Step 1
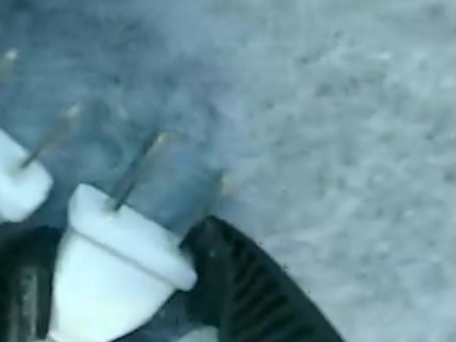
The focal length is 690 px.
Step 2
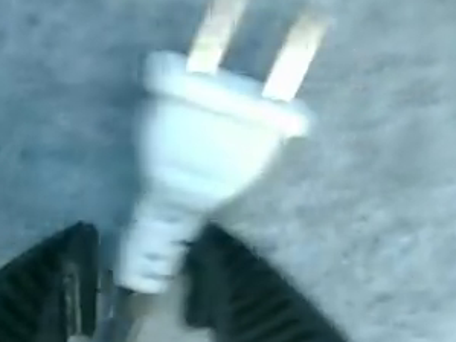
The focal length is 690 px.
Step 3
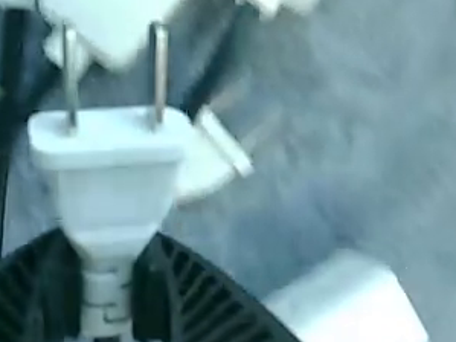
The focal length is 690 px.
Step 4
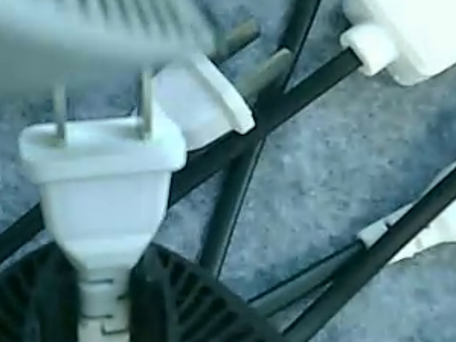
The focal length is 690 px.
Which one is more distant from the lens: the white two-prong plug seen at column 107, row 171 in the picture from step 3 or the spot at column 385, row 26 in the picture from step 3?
the spot at column 385, row 26 in the picture from step 3
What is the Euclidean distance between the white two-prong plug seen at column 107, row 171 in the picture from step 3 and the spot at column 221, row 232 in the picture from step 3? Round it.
about 8 cm
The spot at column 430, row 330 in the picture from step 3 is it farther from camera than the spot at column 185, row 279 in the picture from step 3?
yes
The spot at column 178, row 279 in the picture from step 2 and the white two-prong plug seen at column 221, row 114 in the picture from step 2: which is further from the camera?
the spot at column 178, row 279 in the picture from step 2
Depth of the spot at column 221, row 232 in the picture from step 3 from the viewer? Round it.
about 19 cm
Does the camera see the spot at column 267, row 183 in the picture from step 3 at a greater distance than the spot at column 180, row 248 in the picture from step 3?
yes
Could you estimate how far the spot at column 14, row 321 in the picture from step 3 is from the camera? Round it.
about 10 cm
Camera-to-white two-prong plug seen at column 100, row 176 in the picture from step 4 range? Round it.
about 10 cm
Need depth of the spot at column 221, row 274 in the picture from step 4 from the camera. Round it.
about 16 cm
